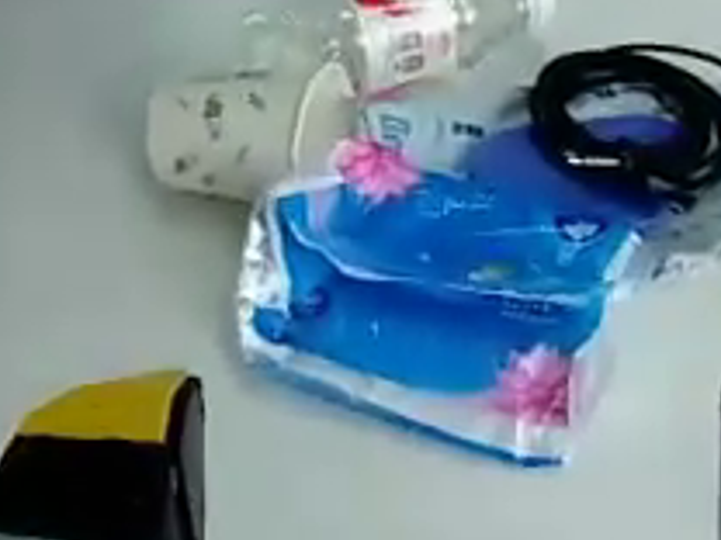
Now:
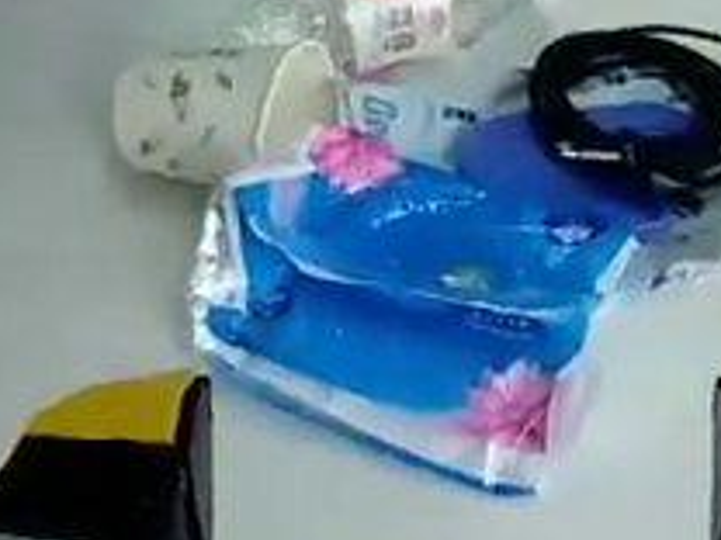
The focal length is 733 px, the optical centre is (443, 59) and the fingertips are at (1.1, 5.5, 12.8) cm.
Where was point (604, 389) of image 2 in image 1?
[618, 368]
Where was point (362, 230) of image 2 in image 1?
[393, 232]
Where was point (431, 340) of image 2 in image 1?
[462, 330]
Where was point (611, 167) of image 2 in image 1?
[611, 172]
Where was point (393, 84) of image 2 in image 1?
[405, 102]
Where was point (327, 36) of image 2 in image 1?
[343, 58]
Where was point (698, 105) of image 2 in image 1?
[683, 116]
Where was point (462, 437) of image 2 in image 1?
[494, 415]
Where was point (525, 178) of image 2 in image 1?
[532, 184]
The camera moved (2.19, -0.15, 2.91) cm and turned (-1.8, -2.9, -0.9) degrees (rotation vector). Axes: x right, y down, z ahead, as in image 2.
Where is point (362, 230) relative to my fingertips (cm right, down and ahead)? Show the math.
Match in image 1: (393, 232)
Lens distortion: small
With the camera's turn undone = (393, 232) rotated by (1.8, 2.9, 0.9) degrees = (428, 207)
Shift in x = 428 - 362 = 66 px
Pixels from centre = 428 - 443 = -15 px
Depth = (focal length * move right - pixels from centre * move ahead) / shift = (733 * 2.19 - (-15) * 2.91) / 66 = (1605.27 - (-43.65)) / 66 = 1648.92 / 66 = 25.0 cm
Right of the camera: about -2.8 cm
Down from the camera: about 6.0 cm
From the fingertips = (right, down, depth) - fingertips = (-2.8, 6.0, 25.0) - (1.1, 5.5, 12.8) = (-3.9, 0.5, 12.2) cm
Between the fingers? no
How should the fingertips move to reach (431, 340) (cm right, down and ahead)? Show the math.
Match in image 1: (462, 330)
Lens distortion: noticeable, but triangulation still works here
With the camera's turn undone = (462, 330) rotated by (1.8, 2.9, 0.9) degrees = (495, 305)
Shift in x = 495 - 431 = 64 px
Pixels from centre = 495 - 443 = 52 px
Depth = (focal length * move right - pixels from centre * move ahead) / shift = (733 * 2.19 - 52 * 2.91) / 64 = (1605.27 - 151.32) / 64 = 1453.95 / 64 = 22.7 cm
Right of the camera: about -0.4 cm
Down from the camera: about 9.3 cm
From the fingertips = (right, down, depth) - fingertips = (-0.4, 9.3, 22.7) - (1.1, 5.5, 12.8) = (-1.5, 3.8, 9.9) cm
Between the fingers? no
